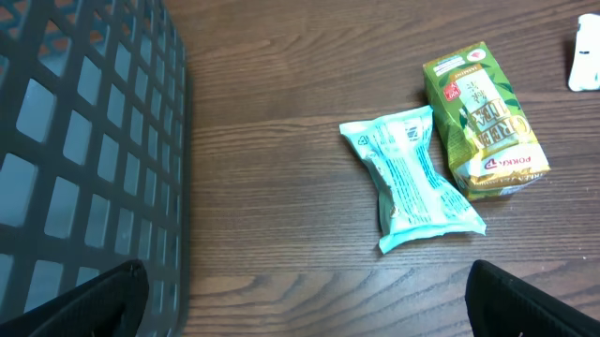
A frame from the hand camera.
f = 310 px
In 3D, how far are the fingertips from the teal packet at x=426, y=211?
6.8 inches.

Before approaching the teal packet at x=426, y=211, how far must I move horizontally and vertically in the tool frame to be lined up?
3.9 inches to the right / 2.4 inches down.

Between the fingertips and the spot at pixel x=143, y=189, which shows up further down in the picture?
The fingertips.

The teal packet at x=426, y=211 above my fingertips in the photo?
Yes.

